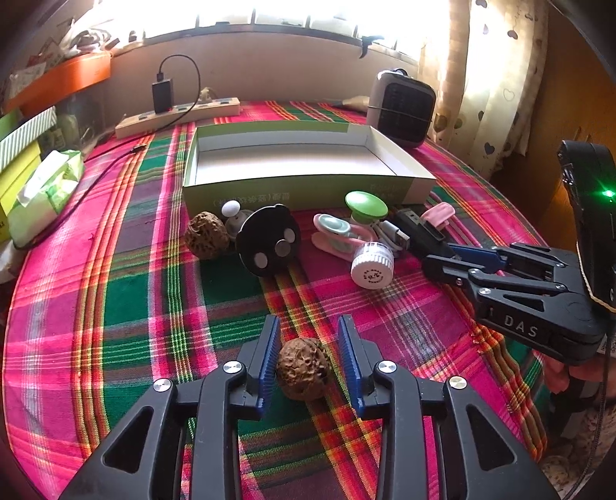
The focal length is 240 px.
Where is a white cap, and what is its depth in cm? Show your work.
Pixel: (371, 265)
Edge pixels: (351, 264), (394, 267)
Size in pixels = √((394 - 351)² + (267 - 264)²) = 43 px
Actual size ≈ 2.6 cm
Distance from the camera = focal length · actual size / size in pixels = 240 · 2.6 / 43 = 14.5 cm
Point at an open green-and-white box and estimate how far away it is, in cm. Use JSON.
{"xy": [304, 189], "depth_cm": 17.6}
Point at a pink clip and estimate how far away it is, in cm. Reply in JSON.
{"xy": [330, 235], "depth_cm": 15.5}
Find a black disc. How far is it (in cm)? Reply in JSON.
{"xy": [269, 240], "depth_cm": 14.2}
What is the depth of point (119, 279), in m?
0.128
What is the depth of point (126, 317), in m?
0.112
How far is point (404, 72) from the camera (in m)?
0.306
